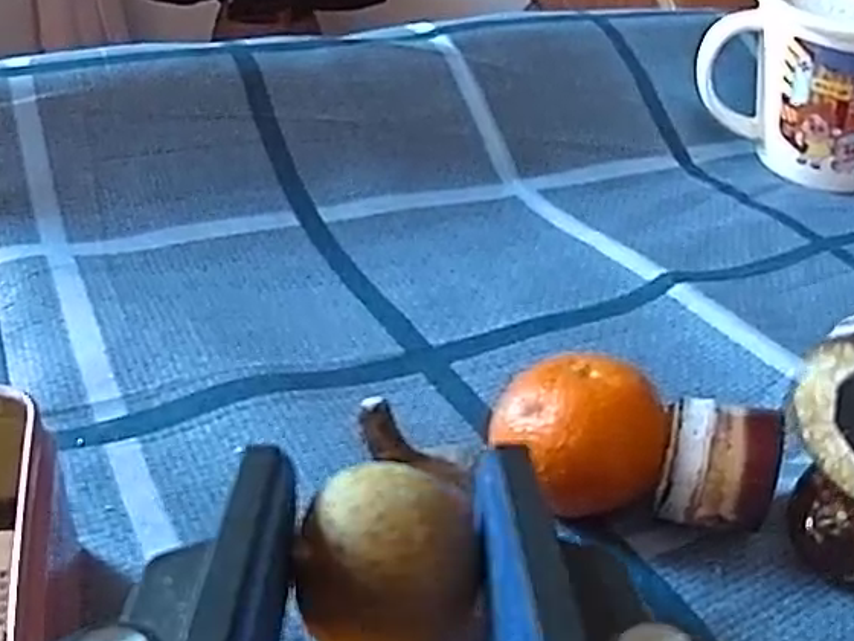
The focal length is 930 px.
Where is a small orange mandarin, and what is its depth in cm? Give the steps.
Location: (592, 421)
Endpoints: (529, 367), (647, 493)
Size in the image = sqrt((647 - 529)^2 + (493 - 367)^2) = 173 px
Physical size: about 4.5 cm
Distance from the camera = focal length * physical size / size in the image = 930 * 4.5 / 173 = 24.2 cm
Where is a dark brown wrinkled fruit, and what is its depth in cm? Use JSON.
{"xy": [847, 539], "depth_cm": 20.1}
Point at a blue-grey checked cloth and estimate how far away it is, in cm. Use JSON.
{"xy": [194, 249], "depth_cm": 35.7}
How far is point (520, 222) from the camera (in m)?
0.40
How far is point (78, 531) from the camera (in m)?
0.23
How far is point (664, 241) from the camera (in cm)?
38.2
